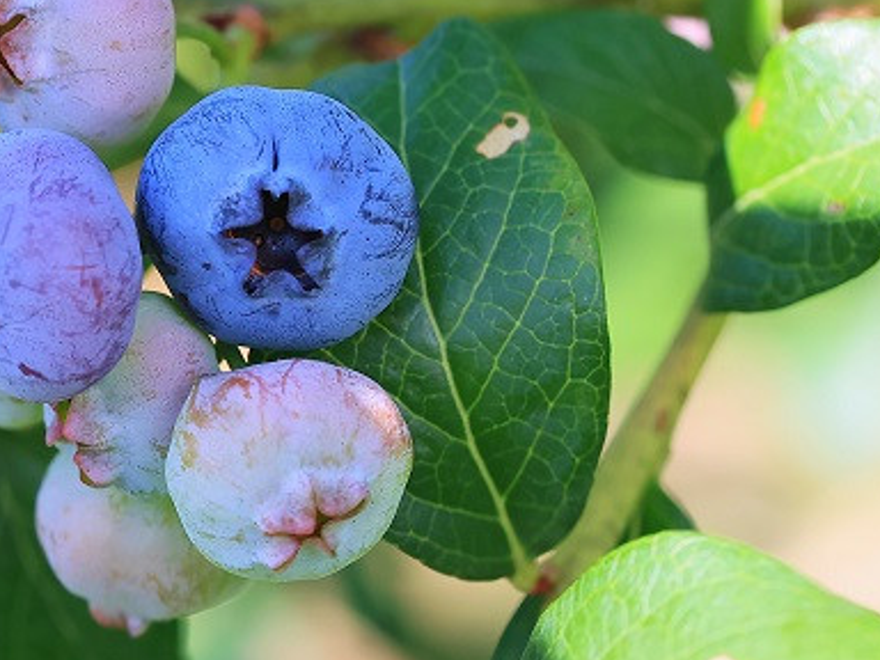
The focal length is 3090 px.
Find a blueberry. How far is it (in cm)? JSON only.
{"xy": [278, 216], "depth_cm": 15.8}
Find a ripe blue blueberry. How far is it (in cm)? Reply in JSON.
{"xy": [28, 266], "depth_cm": 15.6}
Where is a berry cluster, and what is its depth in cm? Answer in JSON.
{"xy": [30, 253], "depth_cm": 15.6}
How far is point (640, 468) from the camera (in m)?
0.181
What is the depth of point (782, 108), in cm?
17.9
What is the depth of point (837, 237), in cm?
17.5
